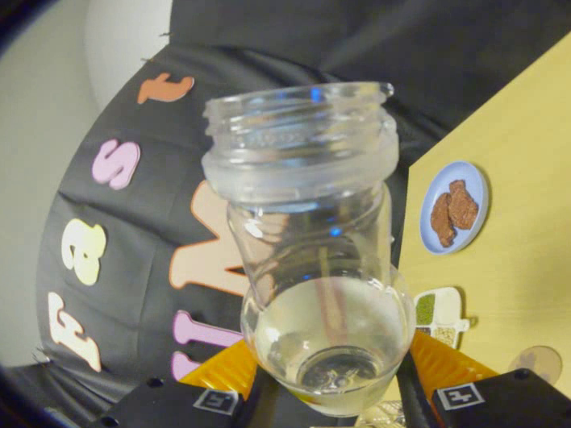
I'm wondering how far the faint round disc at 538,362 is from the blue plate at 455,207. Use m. about 0.362 m
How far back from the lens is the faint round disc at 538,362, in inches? about 5.7 in
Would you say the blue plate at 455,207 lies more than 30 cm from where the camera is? yes
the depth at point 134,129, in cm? about 88.3 cm
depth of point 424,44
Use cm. about 63.5 cm
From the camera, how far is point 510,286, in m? about 0.250 m
